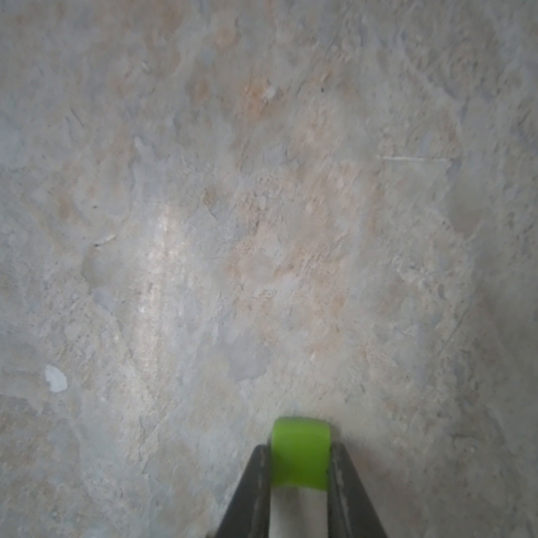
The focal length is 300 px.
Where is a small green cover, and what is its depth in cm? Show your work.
Position in the image: (299, 436)
Edge pixels: (271, 451), (329, 455)
Apparent size = √((329 - 271)² + (455 - 451)²) = 58 px
Actual size ≈ 1.7 cm
Depth = focal length · actual size / apparent size = 300 · 1.7 / 58 = 8.8 cm
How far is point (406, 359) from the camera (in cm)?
9.7
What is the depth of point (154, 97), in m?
0.103
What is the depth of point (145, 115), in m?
0.103
